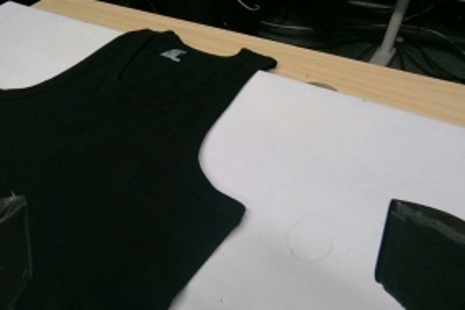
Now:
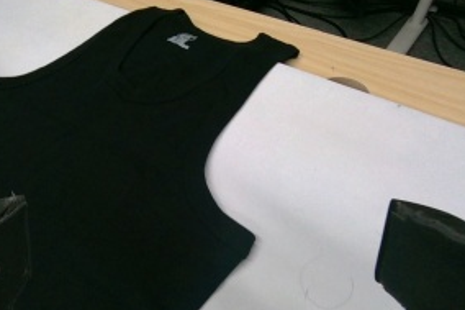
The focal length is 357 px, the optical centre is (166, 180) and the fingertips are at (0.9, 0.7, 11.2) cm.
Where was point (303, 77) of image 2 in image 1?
[281, 81]
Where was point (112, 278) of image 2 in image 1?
[118, 248]
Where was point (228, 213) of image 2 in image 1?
[221, 190]
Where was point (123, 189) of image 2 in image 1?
[126, 176]
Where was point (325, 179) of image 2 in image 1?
[304, 160]
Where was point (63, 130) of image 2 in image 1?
[69, 130]
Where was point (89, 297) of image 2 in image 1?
[98, 265]
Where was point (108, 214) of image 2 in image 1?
[113, 196]
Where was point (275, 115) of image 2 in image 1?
[258, 112]
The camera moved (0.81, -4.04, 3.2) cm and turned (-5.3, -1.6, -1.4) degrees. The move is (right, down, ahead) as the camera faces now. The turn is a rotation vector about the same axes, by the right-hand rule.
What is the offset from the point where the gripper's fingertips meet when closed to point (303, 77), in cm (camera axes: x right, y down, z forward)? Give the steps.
Match in image 1: (281, 81)
Lens distortion: small
Corrected for the turn = (281, 81) rotated by (5.3, 1.6, 1.4) degrees = (299, 46)
Shift in y = 46 − 77 = -31 px
Pixels from centre = 46 − 180 = -134 px
Depth = (focal length × move down − pixels from centre × move ahead) / shift = (357 × (-4.04) − (-134) × 3.2) / (-31) = (-1442.28 − (-428.8)) / (-31) = -1013.48 / (-31) = 32.7 cm
Right of the camera = (x − centre x) × depth / focal length = (303 − 166) × 32.7 / 357 = 12.5 cm
Down from the camera = (y − centre y) × depth / focal length = (77 − 180) × 32.7 / 357 = -9.4 cm
Offset = (right, down, depth) − fingertips = (12.5, -9.4, 32.7) − (0.9, 0.7, 11.2) = (11.6, -10.1, 21.5) cm
Between the fingers? no
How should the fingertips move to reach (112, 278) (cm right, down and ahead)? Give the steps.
Match in image 1: (118, 248)
Lens distortion: small
Corrected for the turn = (118, 248) rotated by (5.3, 1.6, 1.4) degrees = (127, 213)
Shift in y = 213 − 278 = -65 px
Pixels from centre = 213 − 180 = 33 px
Depth = (focal length × move down − pixels from centre × move ahead) / shift = (357 × (-4.04) − 33 × 3.2) / (-65) = (-1442.28 − 105.6) / (-65) = -1547.88 / (-65) = 23.8 cm
Right of the camera = (x − centre x) × depth / focal length = (112 − 166) × 23.8 / 357 = -3.6 cm
Down from the camera = (y − centre y) × depth / focal length = (278 − 180) × 23.8 / 357 = 6.5 cm
Offset = (right, down, depth) − fingertips = (-3.6, 6.5, 23.8) − (0.9, 0.7, 11.2) = (-4.5, 5.8, 12.6) cm
Between the fingers? no
